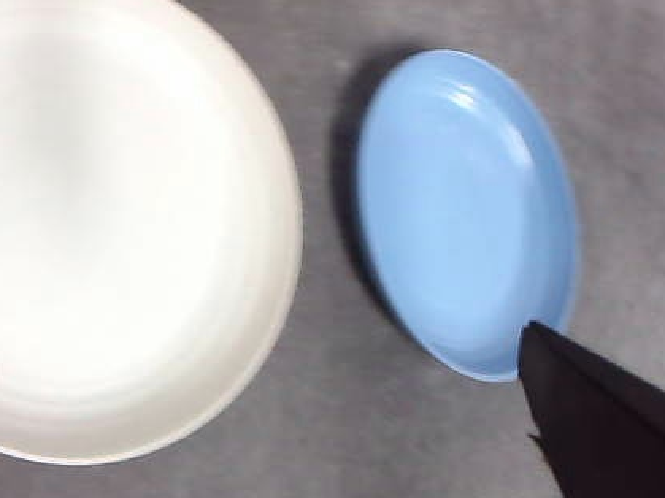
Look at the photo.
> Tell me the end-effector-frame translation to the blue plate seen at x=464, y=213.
0.129 m right; 0.111 m down; 0.311 m forward
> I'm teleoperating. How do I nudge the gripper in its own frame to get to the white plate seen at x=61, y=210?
0.085 m left; 0.053 m down; 0.181 m forward
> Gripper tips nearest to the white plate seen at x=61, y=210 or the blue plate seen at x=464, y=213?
white plate
